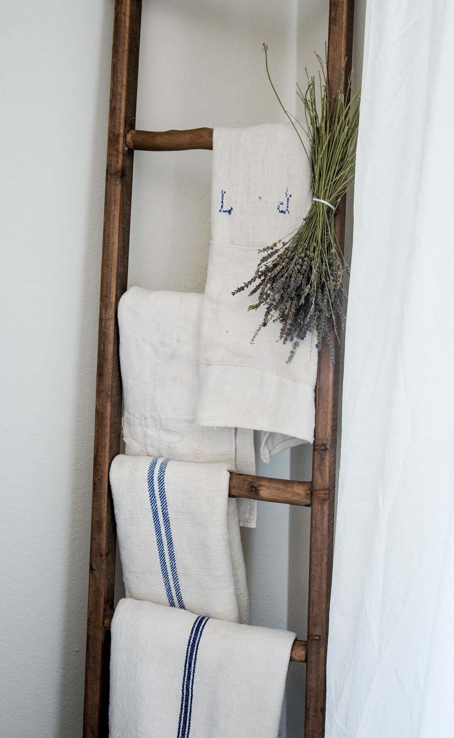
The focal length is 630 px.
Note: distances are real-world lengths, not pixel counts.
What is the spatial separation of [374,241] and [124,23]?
62 cm

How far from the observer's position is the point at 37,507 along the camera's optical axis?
1.09m

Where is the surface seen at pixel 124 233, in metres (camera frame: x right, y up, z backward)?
(-0.17, 0.23, -1.08)

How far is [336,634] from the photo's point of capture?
0.79 meters

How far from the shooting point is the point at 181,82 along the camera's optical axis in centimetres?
115

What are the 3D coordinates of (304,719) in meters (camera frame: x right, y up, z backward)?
(0.13, -0.59, -1.09)

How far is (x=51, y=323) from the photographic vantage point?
1.08 m

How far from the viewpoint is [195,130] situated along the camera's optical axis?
1.01 m

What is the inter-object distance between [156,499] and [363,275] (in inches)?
19.8

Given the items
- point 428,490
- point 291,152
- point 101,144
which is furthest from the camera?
point 101,144

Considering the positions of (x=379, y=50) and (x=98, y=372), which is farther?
(x=98, y=372)

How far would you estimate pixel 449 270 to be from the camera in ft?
2.09

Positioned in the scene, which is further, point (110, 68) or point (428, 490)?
point (110, 68)

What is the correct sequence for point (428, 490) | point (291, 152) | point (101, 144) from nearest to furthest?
1. point (428, 490)
2. point (291, 152)
3. point (101, 144)

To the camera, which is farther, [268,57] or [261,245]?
[268,57]

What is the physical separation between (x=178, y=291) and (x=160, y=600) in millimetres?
527

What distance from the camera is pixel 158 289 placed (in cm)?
116

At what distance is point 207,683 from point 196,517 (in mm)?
249

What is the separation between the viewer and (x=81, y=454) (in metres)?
1.14

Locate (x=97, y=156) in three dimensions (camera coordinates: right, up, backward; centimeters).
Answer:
(-23, 37, -111)

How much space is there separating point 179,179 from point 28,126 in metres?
0.28

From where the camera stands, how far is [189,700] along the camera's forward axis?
991 millimetres

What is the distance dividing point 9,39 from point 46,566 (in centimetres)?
87
